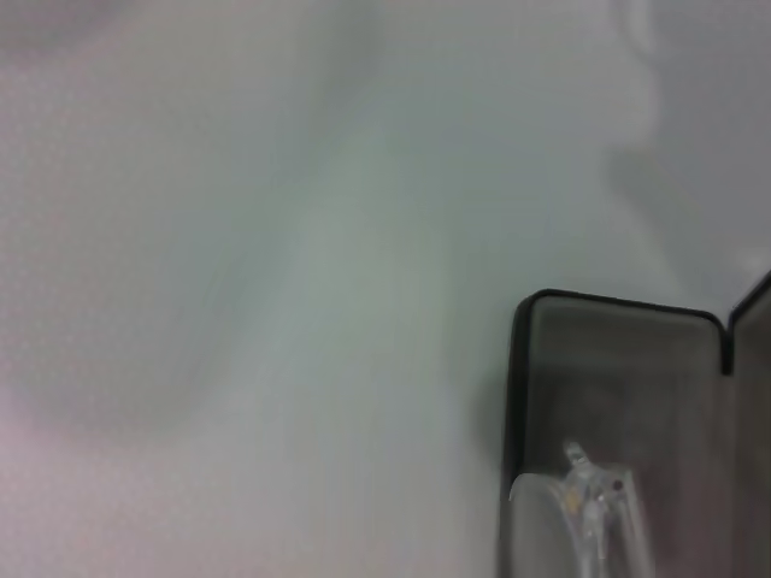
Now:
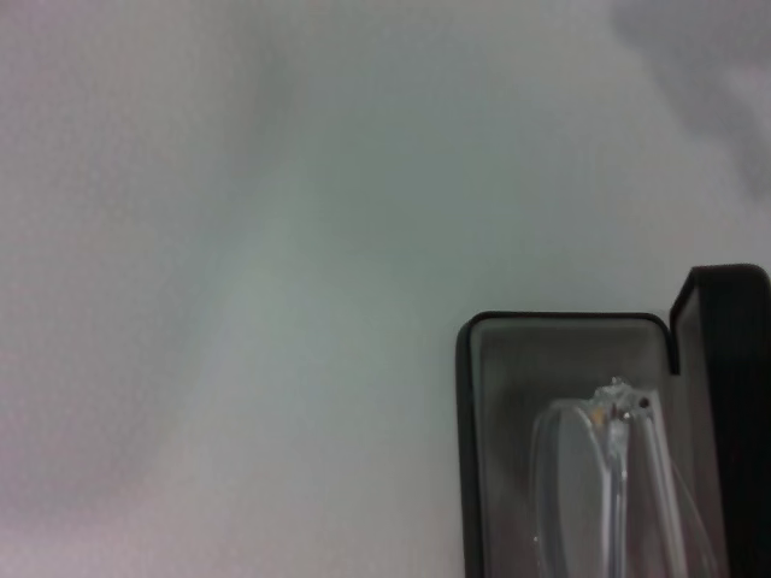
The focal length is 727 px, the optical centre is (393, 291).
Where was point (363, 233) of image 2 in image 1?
[481, 157]
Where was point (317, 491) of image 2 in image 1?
[397, 401]
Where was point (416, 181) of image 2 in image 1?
[544, 112]
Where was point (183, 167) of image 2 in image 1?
[316, 59]
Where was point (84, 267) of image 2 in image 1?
[208, 145]
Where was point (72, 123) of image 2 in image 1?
out of view
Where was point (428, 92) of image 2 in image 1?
[572, 19]
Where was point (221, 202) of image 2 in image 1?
[347, 102]
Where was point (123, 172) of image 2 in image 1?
[257, 54]
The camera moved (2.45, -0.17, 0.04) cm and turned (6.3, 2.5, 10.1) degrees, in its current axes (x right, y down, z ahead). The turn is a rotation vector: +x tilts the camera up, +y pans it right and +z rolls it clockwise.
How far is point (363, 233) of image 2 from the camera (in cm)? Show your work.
Same point in image 1: (481, 157)
Lens distortion: small
Corrected for the turn = (481, 157) rotated by (-6.3, -2.5, -10.1) degrees = (431, 228)
Shift in x = 431 - 363 = 68 px
Pixels from centre = 431 - 393 = 38 px
Depth = (focal length × move right - pixels from centre × move ahead) / shift = (727 × 2.45 - 38 × 0.04) / 68 = (1781.15 - 1.52) / 68 = 1779.63 / 68 = 26.2 cm
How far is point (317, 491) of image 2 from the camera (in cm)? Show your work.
Same point in image 1: (397, 401)
Lens distortion: small
Corrected for the turn = (397, 401) rotated by (-6.3, -2.5, -10.1) degrees = (392, 484)
Shift in x = 392 - 317 = 75 px
Pixels from centre = 392 - 393 = -1 px
Depth = (focal length × move right - pixels from centre × move ahead) / shift = (727 × 2.45 - (-1) × 0.04) / 75 = (1781.15 - (-0.04)) / 75 = 1781.19 / 75 = 23.7 cm
